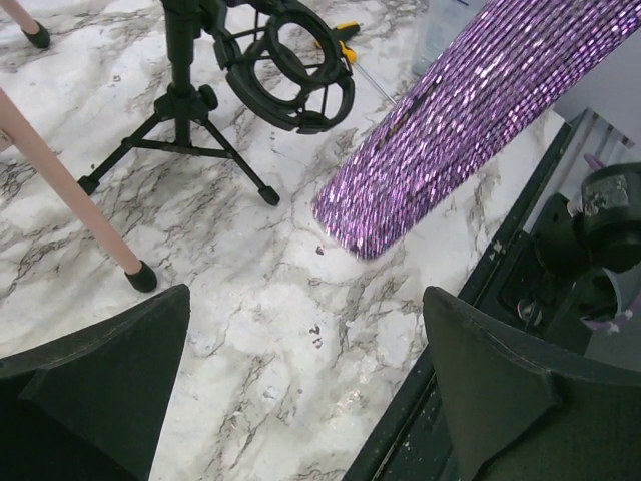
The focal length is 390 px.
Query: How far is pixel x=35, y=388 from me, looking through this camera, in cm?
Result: around 6.9 cm
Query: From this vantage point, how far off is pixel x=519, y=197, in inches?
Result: around 19.9 in
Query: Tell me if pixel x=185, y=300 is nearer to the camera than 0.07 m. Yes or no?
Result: no
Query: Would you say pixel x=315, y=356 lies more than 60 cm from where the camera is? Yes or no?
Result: no
